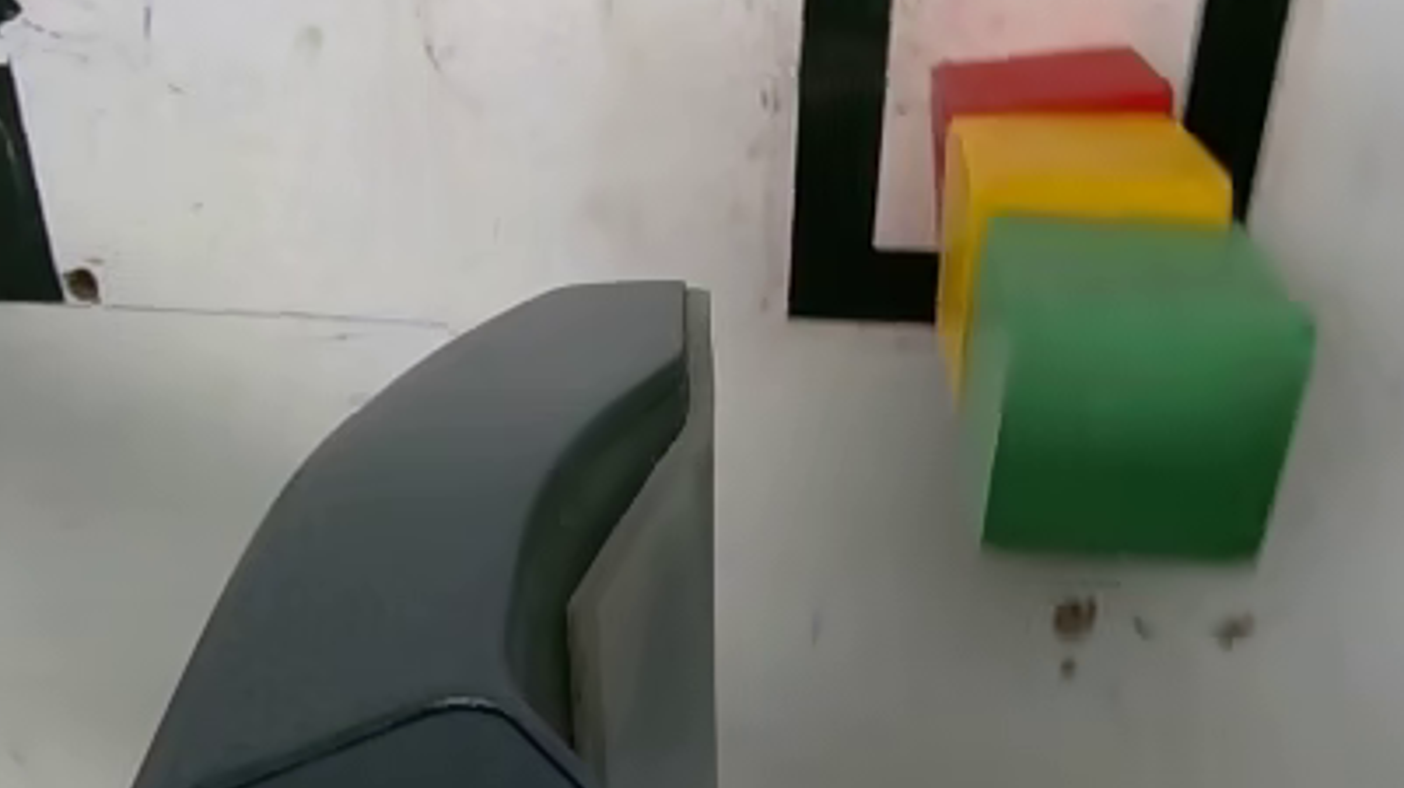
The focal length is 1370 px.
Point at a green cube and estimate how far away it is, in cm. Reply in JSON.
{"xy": [1136, 348], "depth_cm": 18.4}
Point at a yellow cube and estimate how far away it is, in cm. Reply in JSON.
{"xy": [1010, 162], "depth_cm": 22.3}
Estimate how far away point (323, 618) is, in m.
0.084
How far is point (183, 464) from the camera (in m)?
0.337
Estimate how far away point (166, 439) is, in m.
0.334
